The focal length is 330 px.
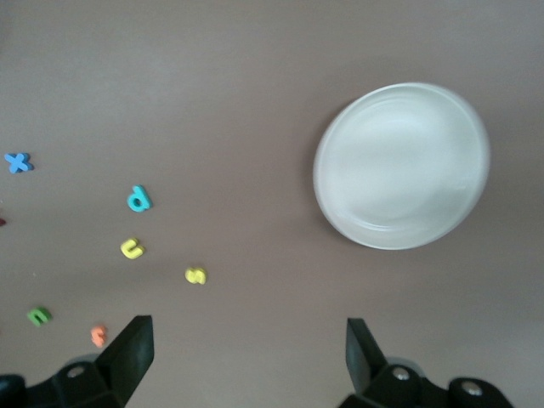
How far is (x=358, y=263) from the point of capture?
447 millimetres

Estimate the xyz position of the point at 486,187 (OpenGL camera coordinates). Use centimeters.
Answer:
(26.7, 2.3, -40.9)

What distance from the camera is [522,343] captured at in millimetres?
480

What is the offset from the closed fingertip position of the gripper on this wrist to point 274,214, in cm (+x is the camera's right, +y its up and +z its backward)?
(1.2, 4.8, -26.4)

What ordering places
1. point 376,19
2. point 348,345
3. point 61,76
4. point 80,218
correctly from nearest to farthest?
point 348,345 → point 376,19 → point 61,76 → point 80,218

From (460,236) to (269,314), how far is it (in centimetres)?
28.1

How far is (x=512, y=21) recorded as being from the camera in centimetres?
35.3

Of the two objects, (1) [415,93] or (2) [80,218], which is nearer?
(1) [415,93]

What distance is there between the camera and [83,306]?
478mm

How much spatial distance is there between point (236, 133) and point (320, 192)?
0.124m

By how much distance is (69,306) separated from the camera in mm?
478

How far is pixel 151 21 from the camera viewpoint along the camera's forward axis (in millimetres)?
362

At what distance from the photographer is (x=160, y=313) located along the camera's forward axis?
0.479 metres

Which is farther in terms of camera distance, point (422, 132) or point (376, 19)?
point (422, 132)

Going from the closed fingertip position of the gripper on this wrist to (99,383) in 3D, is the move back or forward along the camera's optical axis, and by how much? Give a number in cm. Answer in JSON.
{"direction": "back", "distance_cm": 6.6}

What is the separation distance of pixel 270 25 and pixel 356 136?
15.7 cm

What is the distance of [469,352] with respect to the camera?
1.598 ft

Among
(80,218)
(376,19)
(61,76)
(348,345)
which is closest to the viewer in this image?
(348,345)

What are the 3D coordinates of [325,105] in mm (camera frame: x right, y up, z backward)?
(61, 117, -385)

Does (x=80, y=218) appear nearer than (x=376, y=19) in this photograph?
No

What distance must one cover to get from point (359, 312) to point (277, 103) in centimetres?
30.9

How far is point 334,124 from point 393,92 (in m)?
0.074

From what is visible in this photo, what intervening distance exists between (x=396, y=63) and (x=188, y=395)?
0.566 m

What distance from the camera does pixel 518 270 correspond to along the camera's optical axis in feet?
1.455

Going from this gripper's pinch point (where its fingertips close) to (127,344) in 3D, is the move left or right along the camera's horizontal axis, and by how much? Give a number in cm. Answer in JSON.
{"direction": "left", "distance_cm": 4.3}

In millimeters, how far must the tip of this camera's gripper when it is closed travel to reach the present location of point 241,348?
368

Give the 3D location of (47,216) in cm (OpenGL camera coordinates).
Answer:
(-30.3, -1.5, -43.6)
